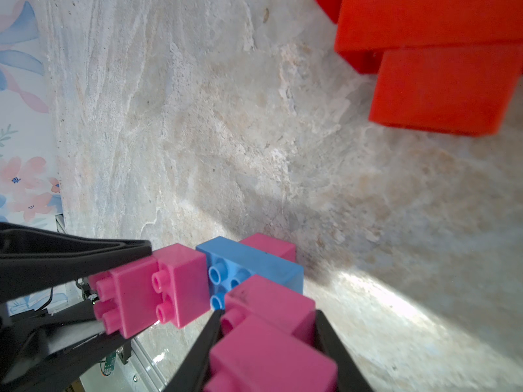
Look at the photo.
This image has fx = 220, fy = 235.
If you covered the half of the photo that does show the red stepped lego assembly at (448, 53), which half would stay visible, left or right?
left
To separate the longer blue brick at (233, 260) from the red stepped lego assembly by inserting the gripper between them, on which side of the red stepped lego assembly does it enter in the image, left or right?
left
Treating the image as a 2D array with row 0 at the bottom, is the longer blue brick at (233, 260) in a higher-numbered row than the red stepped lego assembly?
no
